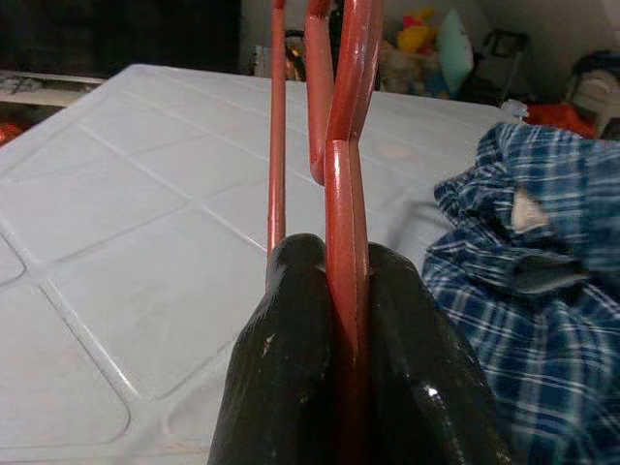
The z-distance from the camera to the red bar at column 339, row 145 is 0.086 meters.
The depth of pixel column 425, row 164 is 0.496 meters.
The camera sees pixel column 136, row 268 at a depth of 0.236 meters.
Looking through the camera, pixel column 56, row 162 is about 0.346 meters away.
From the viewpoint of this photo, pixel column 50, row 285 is 0.213 meters away.
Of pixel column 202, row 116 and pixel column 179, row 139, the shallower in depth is pixel column 179, row 139.
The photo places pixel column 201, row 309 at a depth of 0.216 meters.
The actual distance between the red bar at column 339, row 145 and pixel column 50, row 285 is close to 0.201 meters.
